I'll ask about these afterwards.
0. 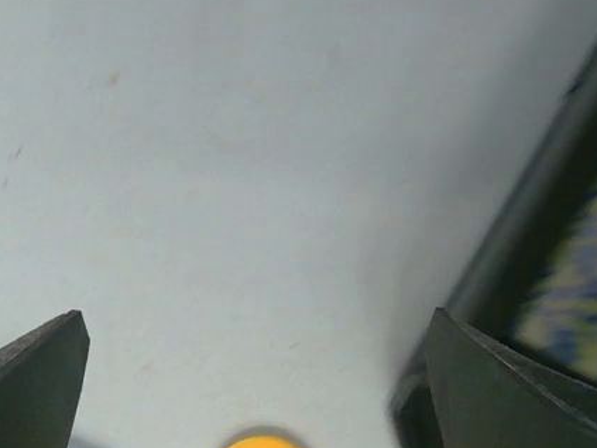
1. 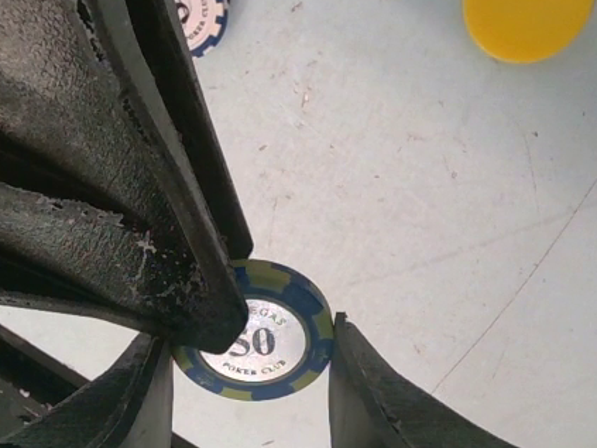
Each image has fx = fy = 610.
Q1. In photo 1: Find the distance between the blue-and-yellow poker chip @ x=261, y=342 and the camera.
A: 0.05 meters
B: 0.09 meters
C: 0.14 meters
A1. C

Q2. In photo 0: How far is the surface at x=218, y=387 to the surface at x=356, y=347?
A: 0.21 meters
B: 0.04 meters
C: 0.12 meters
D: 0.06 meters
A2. D

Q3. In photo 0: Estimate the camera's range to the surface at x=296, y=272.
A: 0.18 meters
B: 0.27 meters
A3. B

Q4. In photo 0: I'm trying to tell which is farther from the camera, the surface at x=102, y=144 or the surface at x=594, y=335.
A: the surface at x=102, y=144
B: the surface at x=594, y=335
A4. A

